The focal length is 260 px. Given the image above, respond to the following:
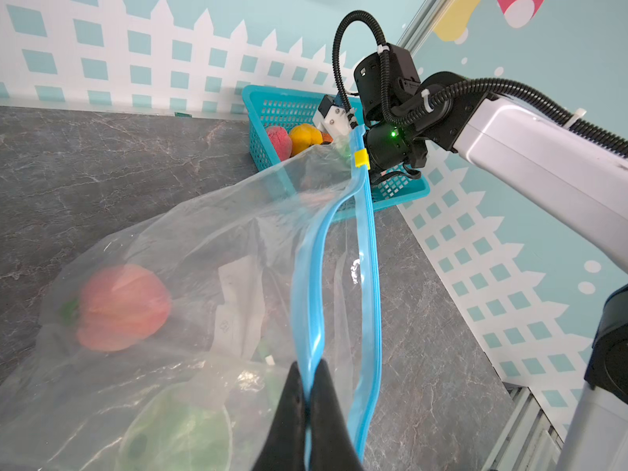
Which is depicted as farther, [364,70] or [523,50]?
[523,50]

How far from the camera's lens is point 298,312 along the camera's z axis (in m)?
0.09

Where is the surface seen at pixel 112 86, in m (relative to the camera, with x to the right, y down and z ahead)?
(-0.332, -0.230, 0.418)

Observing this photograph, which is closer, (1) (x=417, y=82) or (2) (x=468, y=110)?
(2) (x=468, y=110)

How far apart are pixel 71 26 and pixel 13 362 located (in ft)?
1.27

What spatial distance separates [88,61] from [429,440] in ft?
2.44

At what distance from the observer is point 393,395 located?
42.0 cm

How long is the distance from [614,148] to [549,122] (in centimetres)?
4.6

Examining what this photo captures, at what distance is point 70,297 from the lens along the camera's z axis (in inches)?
11.14

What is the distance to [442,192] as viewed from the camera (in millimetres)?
647

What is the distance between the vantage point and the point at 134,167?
1.265ft

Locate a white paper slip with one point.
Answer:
[238, 293]

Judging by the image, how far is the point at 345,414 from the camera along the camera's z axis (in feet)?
0.33

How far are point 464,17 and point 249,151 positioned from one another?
20.52 inches

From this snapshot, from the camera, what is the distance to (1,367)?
0.784 ft

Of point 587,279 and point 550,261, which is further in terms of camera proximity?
point 550,261

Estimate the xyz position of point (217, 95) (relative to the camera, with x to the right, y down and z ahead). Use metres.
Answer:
(-0.196, -0.266, 0.522)

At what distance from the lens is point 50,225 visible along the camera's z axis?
0.30 metres
